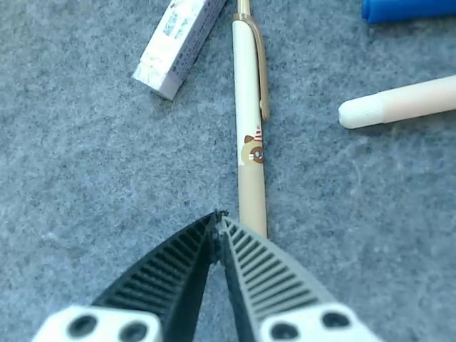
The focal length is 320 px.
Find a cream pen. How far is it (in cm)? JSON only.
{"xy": [250, 128], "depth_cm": 13.5}
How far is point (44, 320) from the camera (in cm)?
15.0
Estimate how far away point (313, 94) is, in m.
0.14
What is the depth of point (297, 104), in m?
0.14
